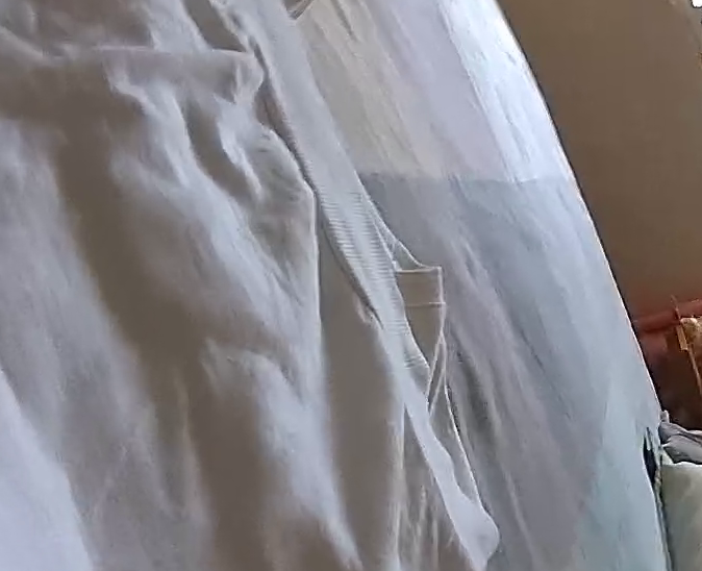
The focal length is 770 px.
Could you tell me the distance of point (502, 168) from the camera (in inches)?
26.61

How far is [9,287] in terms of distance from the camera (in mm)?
143

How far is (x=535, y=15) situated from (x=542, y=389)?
202.2 cm

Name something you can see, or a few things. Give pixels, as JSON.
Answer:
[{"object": "pale blue-grey sheet", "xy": [491, 262]}]

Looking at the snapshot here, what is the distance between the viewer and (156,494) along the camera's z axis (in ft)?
0.510

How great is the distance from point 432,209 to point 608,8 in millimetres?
2094

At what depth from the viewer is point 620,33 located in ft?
7.213

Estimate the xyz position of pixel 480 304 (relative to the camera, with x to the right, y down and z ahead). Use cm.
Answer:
(7.5, 1.0, 44.6)

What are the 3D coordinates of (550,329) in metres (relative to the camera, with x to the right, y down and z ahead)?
(0.157, 0.032, 0.596)

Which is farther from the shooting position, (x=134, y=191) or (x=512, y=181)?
(x=512, y=181)

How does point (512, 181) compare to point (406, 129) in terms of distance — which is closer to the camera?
point (406, 129)

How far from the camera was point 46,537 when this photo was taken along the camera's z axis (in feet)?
0.401

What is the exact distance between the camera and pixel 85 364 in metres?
0.154

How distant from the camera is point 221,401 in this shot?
0.182m

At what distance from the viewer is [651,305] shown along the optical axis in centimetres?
225.3

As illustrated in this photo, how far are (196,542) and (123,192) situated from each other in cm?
8.7

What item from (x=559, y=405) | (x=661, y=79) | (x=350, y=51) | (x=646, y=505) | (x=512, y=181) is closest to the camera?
(x=350, y=51)

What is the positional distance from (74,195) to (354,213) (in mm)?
158
